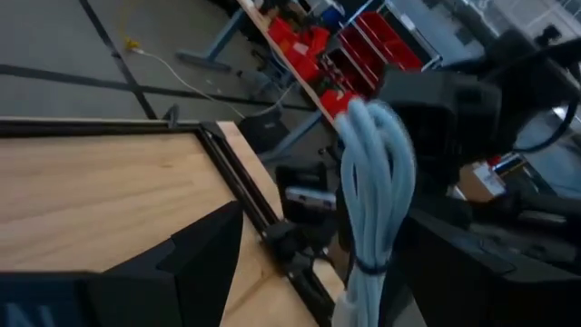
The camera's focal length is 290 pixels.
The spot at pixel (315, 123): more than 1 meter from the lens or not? Yes
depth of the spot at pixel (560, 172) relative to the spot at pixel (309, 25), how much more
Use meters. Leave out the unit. 1.45
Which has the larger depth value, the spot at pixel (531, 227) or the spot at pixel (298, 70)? spot at pixel (298, 70)
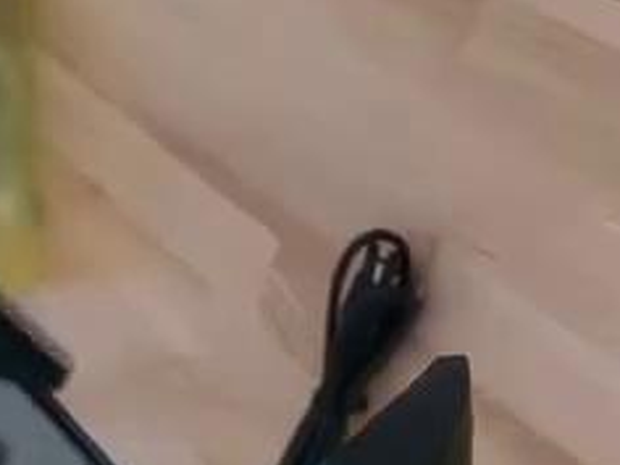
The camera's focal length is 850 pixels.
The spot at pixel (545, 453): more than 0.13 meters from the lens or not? Yes
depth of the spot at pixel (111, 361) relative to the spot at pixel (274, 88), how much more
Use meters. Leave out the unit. 0.13
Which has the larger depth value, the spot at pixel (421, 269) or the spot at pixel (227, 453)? spot at pixel (227, 453)
